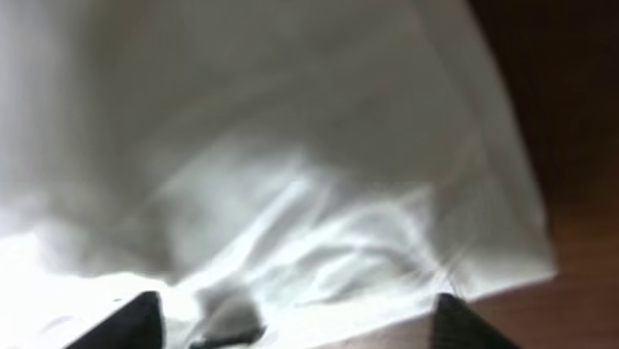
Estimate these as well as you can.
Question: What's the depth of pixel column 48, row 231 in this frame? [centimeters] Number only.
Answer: 11.7

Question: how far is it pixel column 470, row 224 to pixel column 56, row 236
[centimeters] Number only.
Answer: 10.6

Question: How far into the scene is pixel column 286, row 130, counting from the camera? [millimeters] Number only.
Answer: 105

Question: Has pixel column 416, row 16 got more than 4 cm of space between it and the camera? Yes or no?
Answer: yes

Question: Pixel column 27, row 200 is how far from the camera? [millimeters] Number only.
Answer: 115

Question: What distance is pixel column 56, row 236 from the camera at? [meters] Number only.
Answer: 0.117

